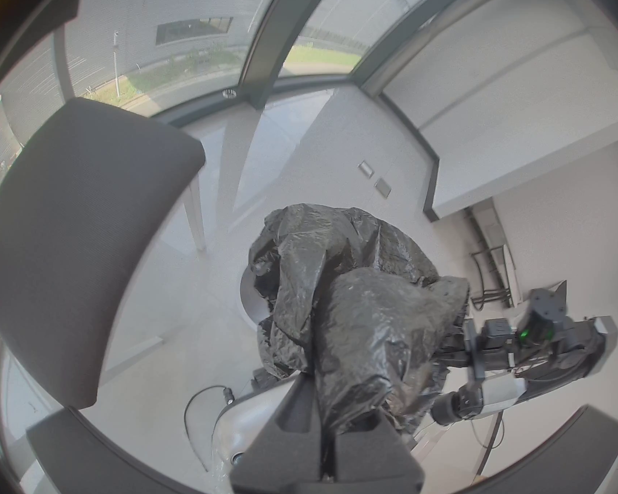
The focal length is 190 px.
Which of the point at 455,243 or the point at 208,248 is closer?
the point at 208,248

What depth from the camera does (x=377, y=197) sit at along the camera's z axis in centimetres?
110.9

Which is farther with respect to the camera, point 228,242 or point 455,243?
point 455,243

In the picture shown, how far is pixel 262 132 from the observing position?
86.1cm

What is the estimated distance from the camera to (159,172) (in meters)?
0.198

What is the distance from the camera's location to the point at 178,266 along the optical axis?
539 mm

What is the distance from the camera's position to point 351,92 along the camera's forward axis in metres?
1.520

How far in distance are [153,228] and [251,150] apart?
750 mm

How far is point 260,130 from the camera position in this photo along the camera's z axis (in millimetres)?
862

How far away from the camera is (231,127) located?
79.1 cm

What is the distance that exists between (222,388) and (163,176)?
605mm

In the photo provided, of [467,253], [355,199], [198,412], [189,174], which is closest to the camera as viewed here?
[189,174]

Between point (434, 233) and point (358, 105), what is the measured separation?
1350 mm

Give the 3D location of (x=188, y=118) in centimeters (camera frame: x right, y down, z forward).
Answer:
(-52.9, -56.5, 65.5)

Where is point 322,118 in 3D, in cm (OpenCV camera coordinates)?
(7.9, -86.8, 113.0)

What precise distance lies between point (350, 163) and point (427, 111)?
5.207ft

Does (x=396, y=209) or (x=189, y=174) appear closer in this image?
(x=189, y=174)

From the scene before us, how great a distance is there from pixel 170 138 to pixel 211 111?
761 millimetres

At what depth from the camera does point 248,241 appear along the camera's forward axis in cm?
67.4

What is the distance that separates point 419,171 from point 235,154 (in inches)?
66.03

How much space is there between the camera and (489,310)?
1649 millimetres

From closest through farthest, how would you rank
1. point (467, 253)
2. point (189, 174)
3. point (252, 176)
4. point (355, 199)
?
1. point (189, 174)
2. point (252, 176)
3. point (355, 199)
4. point (467, 253)

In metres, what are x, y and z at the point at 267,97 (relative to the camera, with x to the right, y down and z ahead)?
(-0.229, -0.797, 0.844)
